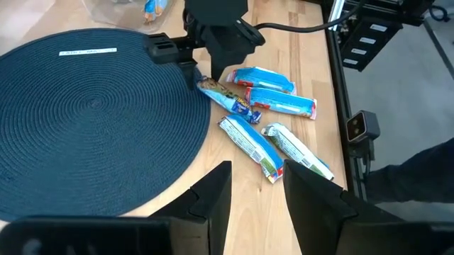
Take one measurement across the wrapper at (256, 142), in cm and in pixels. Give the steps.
Real size ~ 3.7 cm
Endpoints: (245, 152), (263, 137)
Apparent size = sqrt((263 - 245)**2 + (152 - 137)**2) = 23 px
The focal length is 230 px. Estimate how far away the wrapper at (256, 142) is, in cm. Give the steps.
Distance from the camera = focal length * real size / apparent size = 230 * 3.7 / 23 = 37.0 cm
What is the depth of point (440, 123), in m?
1.621
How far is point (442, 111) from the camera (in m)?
1.694
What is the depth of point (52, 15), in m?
0.469
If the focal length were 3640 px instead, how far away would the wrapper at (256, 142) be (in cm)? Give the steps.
Distance from the camera = focal length * real size / apparent size = 3640 * 3.7 / 23 = 585.6 cm
